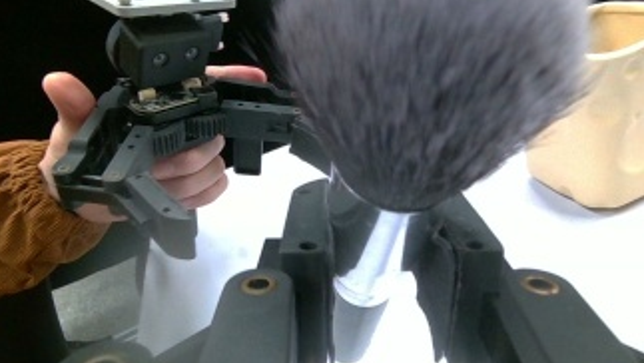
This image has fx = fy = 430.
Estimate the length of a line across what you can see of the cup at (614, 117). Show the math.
Real size ≈ 13.3 cm
Opposite edges: (597, 207), (638, 2)
Size in pixels = √((638 - 597)² + (207 - 2)²) = 209 px
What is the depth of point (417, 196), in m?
0.069
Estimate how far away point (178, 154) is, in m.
0.250
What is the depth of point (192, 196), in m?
0.273
